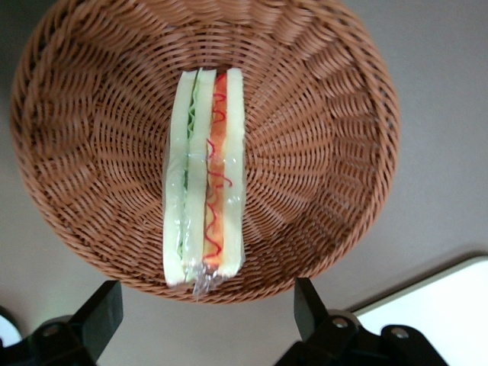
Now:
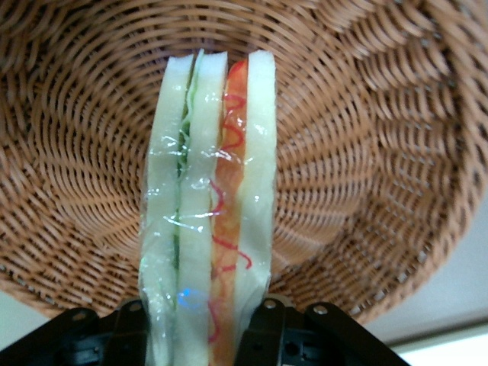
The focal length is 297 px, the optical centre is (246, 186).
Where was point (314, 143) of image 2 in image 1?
[286, 121]
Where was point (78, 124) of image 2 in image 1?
[125, 127]
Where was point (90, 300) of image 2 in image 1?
[137, 264]
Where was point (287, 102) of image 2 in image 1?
[263, 93]
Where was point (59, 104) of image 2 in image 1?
[113, 114]
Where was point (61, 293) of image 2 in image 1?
[116, 257]
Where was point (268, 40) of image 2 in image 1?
[245, 55]
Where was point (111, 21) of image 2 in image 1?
[146, 56]
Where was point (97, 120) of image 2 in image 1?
[138, 122]
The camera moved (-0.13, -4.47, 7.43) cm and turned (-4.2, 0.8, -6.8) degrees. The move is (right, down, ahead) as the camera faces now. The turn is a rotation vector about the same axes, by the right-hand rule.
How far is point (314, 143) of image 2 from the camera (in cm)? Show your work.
Same point in image 1: (286, 121)
Lens distortion: small
With the camera's turn undone = (286, 121) rotated by (4.2, -0.8, 6.8) degrees = (291, 103)
Shift in y = 103 - 143 = -40 px
Pixels from centre = 103 - 186 = -83 px
Depth = (focal length * move down - pixels from centre * move ahead) / shift = (297 * (-4.47) - (-83) * 7.43) / (-40) = (-1327.59 - (-616.69)) / (-40) = -710.9 / (-40) = 17.8 cm
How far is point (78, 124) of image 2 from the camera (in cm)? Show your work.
Same point in image 1: (125, 127)
Lens distortion: small
With the camera's turn undone = (125, 127) rotated by (4.2, -0.8, 6.8) degrees = (127, 89)
Shift in x = 127 - 78 = 49 px
Pixels from centre = 127 - 246 = -119 px
Depth = (focal length * move right - pixels from centre * move ahead) / shift = (297 * (-0.13) - (-119) * 7.43) / 49 = (-38.61 - (-884.17)) / 49 = 845.56 / 49 = 17.3 cm
